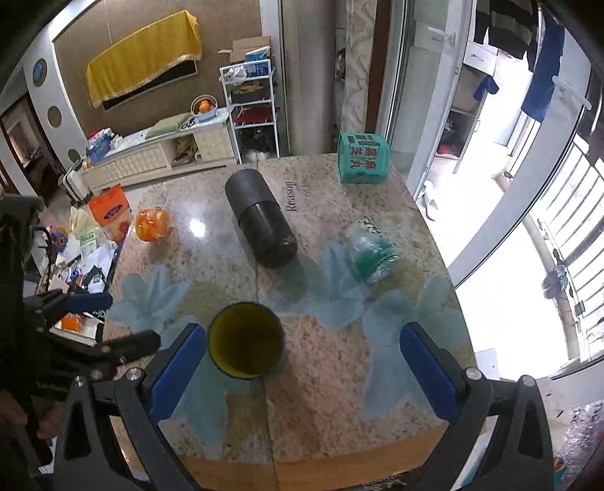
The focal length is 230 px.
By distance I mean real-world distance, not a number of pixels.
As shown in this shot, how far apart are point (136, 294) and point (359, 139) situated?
513 millimetres

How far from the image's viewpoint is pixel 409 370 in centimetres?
27.2

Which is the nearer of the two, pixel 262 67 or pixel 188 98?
pixel 262 67

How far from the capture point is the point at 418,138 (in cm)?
140.0

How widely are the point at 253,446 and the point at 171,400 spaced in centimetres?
24.4

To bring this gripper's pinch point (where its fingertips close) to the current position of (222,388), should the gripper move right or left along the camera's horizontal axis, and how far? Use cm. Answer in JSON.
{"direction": "left", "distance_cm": 11.4}

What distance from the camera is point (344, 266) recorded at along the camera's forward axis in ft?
1.192

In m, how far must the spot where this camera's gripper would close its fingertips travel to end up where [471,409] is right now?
0.098

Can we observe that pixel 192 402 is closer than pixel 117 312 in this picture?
Yes

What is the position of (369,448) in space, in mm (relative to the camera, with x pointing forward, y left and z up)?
(218, -84, -250)

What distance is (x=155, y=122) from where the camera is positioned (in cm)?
152.2

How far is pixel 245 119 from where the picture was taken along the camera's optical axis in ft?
4.627

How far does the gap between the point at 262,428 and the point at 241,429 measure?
0.031 m

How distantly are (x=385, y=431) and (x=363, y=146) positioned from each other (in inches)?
18.16

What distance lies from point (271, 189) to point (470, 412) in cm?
47.1

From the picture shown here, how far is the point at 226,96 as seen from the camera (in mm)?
1187

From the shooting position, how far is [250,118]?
4.661 feet

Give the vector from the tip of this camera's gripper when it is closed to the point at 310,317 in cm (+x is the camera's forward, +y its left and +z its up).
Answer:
(19.2, -0.7, -4.9)

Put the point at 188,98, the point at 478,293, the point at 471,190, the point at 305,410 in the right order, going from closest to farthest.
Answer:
the point at 305,410 < the point at 478,293 < the point at 188,98 < the point at 471,190

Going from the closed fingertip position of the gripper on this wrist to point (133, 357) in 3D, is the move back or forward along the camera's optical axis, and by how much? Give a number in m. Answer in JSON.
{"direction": "back", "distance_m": 0.023}

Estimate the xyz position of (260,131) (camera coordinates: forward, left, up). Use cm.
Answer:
(154.5, 33.7, 95.1)

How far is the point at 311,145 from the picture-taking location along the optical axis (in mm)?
1565

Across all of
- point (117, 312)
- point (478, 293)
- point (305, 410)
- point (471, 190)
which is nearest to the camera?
point (305, 410)

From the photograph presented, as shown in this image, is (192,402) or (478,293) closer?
(192,402)

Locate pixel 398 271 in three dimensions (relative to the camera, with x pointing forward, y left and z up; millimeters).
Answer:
(355, -152, -23)

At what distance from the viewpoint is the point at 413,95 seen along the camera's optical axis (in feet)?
3.627

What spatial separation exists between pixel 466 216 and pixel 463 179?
47.3 centimetres
